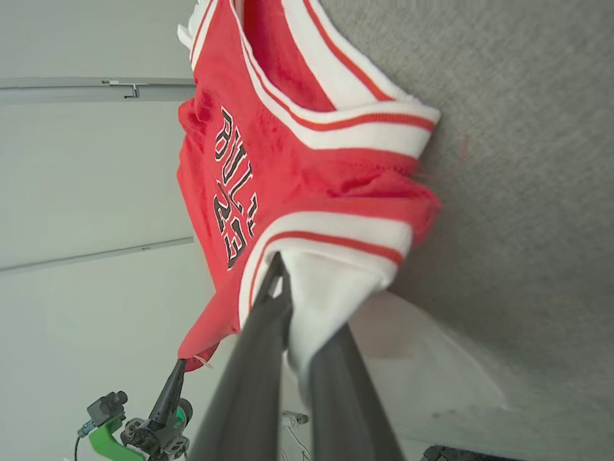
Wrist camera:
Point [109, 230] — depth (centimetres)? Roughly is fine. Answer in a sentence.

Measured from the camera, point [109, 230] is 118 centimetres away.

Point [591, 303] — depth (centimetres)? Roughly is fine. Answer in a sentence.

Measured from the camera, point [591, 303] is 9 centimetres away.

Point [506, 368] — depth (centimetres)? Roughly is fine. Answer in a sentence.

Measured from the camera, point [506, 368] is 12 centimetres away.

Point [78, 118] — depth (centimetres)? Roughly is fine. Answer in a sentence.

Measured from the camera, point [78, 118] is 72 centimetres away.

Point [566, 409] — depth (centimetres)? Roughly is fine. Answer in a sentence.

Measured from the camera, point [566, 409] is 11 centimetres away.

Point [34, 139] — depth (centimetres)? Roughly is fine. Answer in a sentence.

Measured from the camera, point [34, 139] is 71 centimetres away.

